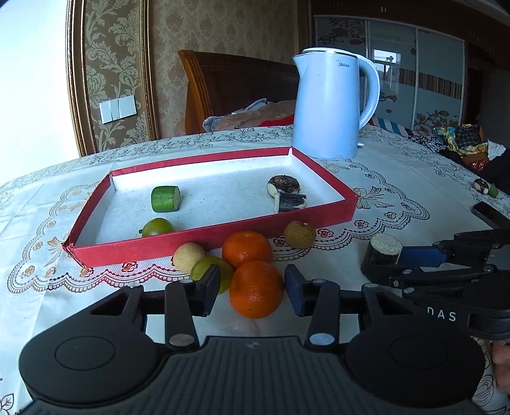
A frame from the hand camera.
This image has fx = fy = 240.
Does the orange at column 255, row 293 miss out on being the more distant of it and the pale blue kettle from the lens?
yes
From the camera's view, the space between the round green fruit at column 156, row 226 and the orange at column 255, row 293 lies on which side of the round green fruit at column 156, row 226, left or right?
right
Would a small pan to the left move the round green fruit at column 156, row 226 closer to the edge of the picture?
no
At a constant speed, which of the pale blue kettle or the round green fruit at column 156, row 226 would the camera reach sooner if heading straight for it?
the round green fruit
